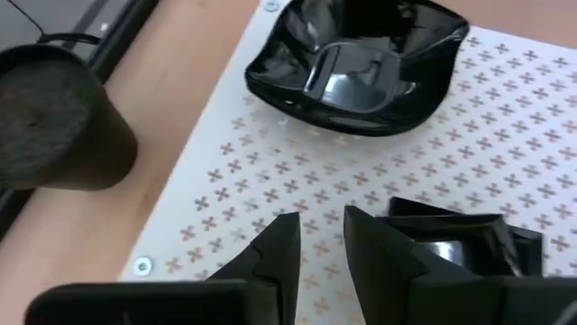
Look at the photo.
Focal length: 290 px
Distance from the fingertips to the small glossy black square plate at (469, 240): 72 mm.
